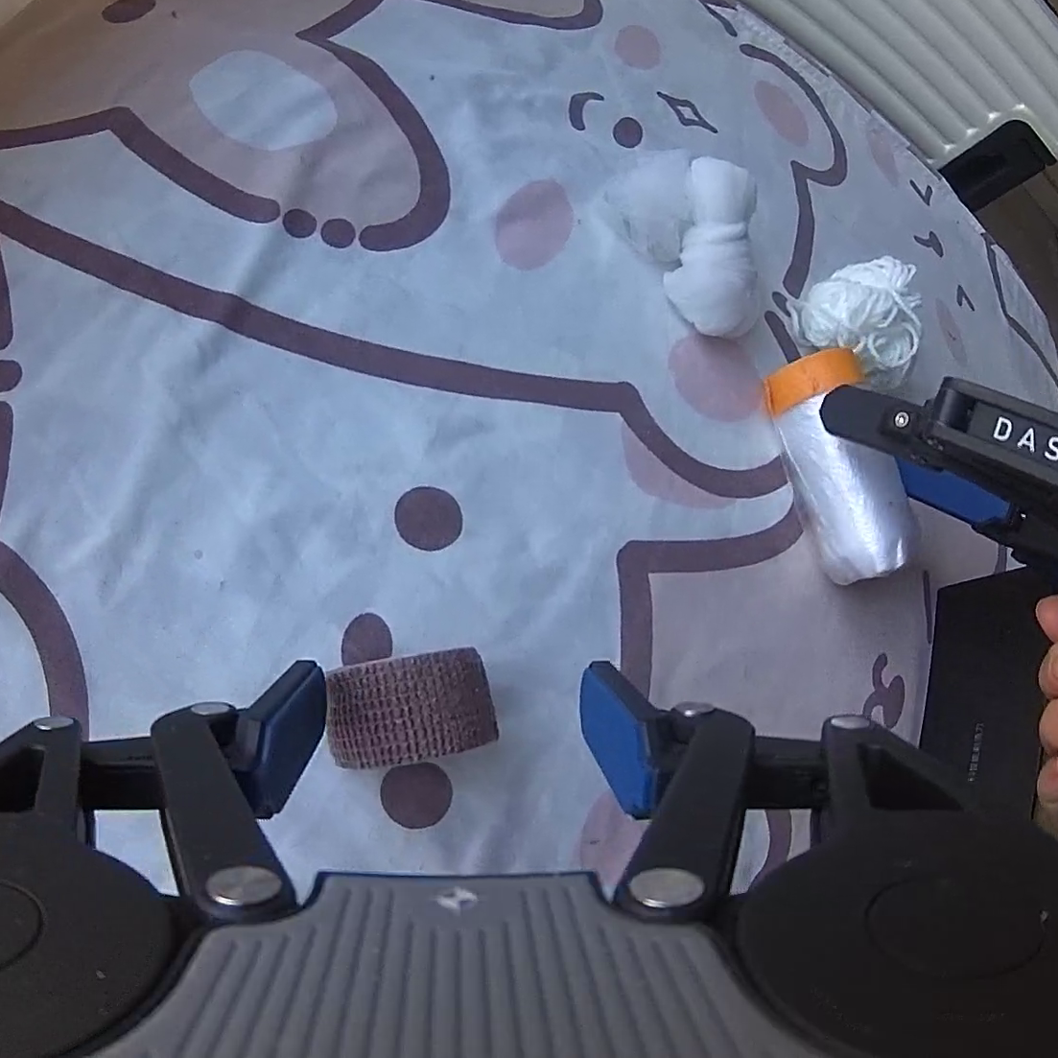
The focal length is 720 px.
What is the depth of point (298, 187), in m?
0.234
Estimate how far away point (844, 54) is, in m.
0.363
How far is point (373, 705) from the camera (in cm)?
16.7
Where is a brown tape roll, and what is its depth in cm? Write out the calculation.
Location: (406, 709)
Edge pixels: (399, 657), (417, 761)
Size in pixels = sqrt((417 - 399)**2 + (761 - 657)**2) = 106 px
Physical size ~ 2.6 cm
Distance from the camera = focal length * physical size / size in pixels = 720 * 2.6 / 106 = 17.7 cm
